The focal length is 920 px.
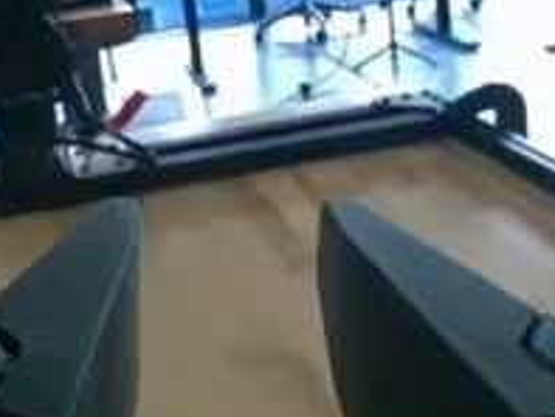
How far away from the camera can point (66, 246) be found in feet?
0.299

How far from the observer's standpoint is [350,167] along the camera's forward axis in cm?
76.5

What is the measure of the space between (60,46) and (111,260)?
64.9 centimetres

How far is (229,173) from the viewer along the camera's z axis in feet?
2.536

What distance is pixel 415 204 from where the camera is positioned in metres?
0.682

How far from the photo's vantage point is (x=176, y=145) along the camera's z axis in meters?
0.791

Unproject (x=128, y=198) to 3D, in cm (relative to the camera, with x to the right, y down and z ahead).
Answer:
(-12.3, -0.8, 74.8)

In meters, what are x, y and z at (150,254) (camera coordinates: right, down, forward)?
(-0.089, 0.031, 0.639)

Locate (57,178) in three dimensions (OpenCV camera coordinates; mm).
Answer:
(-179, -24, 736)

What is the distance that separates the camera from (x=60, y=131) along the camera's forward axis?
0.741 metres

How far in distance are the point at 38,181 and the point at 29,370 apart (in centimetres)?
69.1

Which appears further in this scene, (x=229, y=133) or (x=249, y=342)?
(x=229, y=133)

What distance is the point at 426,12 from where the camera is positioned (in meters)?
4.458

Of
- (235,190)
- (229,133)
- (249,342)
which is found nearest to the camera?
(249,342)

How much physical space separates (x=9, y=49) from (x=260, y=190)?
22.6cm

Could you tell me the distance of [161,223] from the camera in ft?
2.255

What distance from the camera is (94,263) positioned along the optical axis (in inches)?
3.43

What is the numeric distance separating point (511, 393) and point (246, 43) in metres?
4.309

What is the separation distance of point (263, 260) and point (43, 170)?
0.225m

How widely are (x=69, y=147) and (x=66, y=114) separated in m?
0.029

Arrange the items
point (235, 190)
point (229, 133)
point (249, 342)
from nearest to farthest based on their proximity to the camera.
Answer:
point (249, 342), point (235, 190), point (229, 133)
